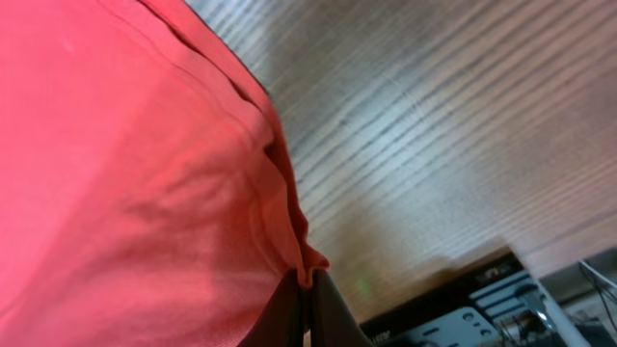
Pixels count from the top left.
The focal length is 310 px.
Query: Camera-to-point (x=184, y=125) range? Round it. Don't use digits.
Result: eighteen centimetres
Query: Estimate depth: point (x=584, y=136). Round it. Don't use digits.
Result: twenty centimetres
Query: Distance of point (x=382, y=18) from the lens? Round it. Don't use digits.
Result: sixteen centimetres
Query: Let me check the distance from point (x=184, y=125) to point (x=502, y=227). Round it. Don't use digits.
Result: twenty-five centimetres
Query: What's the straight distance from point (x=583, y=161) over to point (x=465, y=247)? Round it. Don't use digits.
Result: ten centimetres
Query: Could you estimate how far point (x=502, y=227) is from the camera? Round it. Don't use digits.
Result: twenty-five centimetres
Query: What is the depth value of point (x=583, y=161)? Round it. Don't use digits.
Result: twenty-one centimetres
